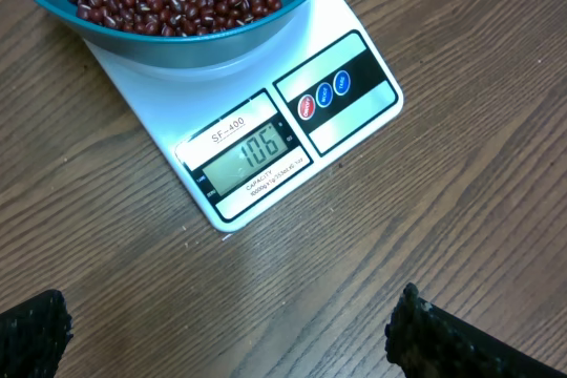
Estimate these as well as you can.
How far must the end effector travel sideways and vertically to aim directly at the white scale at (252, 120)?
right by 0.010 m and up by 0.018 m

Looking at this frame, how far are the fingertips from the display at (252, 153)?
0.128 m

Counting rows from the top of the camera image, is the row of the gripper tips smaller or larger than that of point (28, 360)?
smaller

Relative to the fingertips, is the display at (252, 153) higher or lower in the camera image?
higher

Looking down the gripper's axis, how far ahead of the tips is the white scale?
0.136 m

